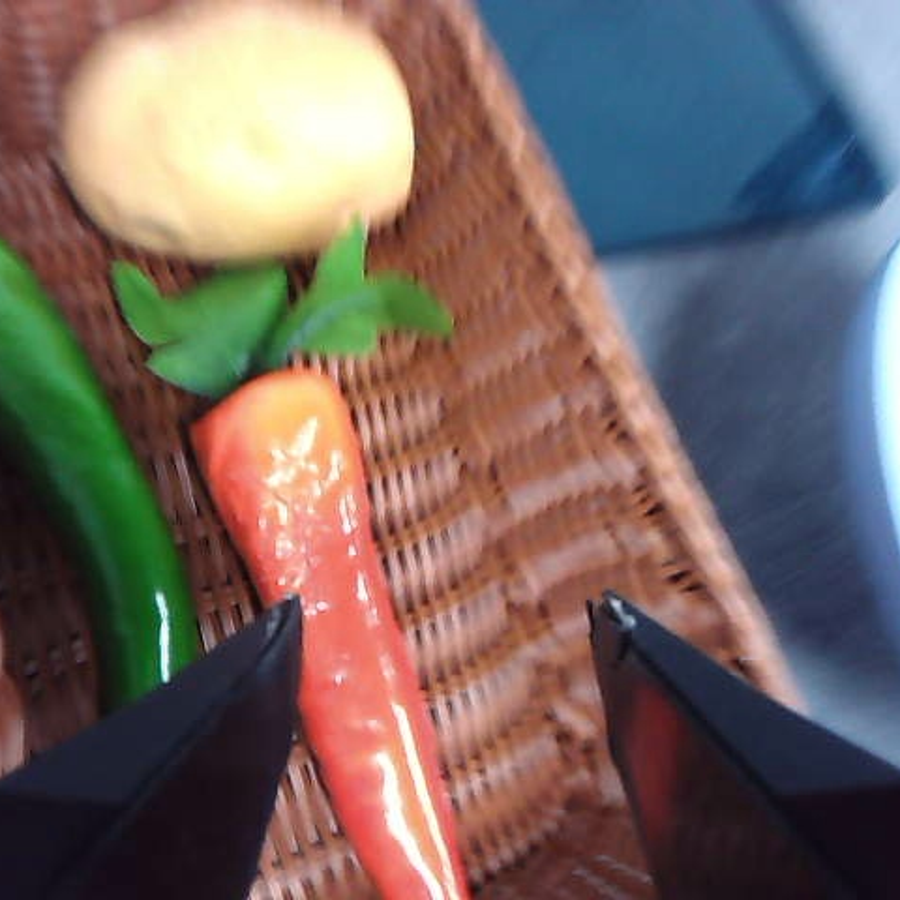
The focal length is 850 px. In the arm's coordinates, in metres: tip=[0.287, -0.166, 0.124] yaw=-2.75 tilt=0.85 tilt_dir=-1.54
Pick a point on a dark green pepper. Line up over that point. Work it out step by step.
Dark green pepper: pixel (34, 441)
Spot straight below the gripper: (296, 713)
Offset right in the picture ≈ -0.071 m
Offset up in the picture ≈ 0.052 m
Picture right, in the arm's axes = (cos(yaw), sin(yaw)) = (cos(-2.75), sin(-2.75)) = (-0.924, -0.382)
Picture up, in the arm's axes = (-sin(yaw), cos(yaw)) = (0.382, -0.924)
Move = offset right × picture right + offset up × picture up = -0.071 × (-0.924, -0.382) + 0.052 × (0.382, -0.924) = (0.085, -0.021) m
Goal = tip + move = (0.287, -0.166) + (0.085, -0.021) = (0.372, -0.187) m
Length of the move = √(0.085² + (-0.021)²) = 0.088 m
Lined up already (within 0.02 m)? 0.088 ≥ 0.02, so no
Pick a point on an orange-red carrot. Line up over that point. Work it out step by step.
Orange-red carrot: pixel (329, 602)
Spot straight below the gripper: (296, 713)
Offset right in the picture ≈ -0.001 m
Offset up in the picture ≈ 0.021 m
Picture right, in the arm's axes = (cos(yaw), sin(yaw)) = (cos(-2.75), sin(-2.75)) = (-0.924, -0.382)
Picture up, in the arm's axes = (-sin(yaw), cos(yaw)) = (0.382, -0.924)
Move = offset right × picture right + offset up × picture up = -0.001 × (-0.924, -0.382) + 0.021 × (0.382, -0.924) = (0.009, -0.019) m
Goal = tip + move = (0.287, -0.166) + (0.009, -0.019) = (0.296, -0.185) m
Length of the move = √(0.009² + (-0.019)²) = 0.021 m
Lined up already (within 0.02 m)? 0.021 ≥ 0.02, so no
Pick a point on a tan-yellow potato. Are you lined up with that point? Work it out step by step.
Tan-yellow potato: pixel (239, 128)
Spot straight below the gripper: (296, 713)
Offset right in the picture ≈ -0.038 m
Offset up in the picture ≈ 0.130 m
Picture right, in the arm's axes = (cos(yaw), sin(yaw)) = (cos(-2.75), sin(-2.75)) = (-0.924, -0.382)
Picture up, in the arm's axes = (-sin(yaw), cos(yaw)) = (0.382, -0.924)
Move = offset right × picture right + offset up × picture up = -0.038 × (-0.924, -0.382) + 0.130 × (0.382, -0.924) = (0.085, -0.106) m
Goal = tip + move = (0.287, -0.166) + (0.085, -0.106) = (0.372, -0.272) m
Length of the move = √(0.085² + (-0.106)²) = 0.136 m
Lined up (within 0.02 m)? 0.136 ≥ 0.02, so no
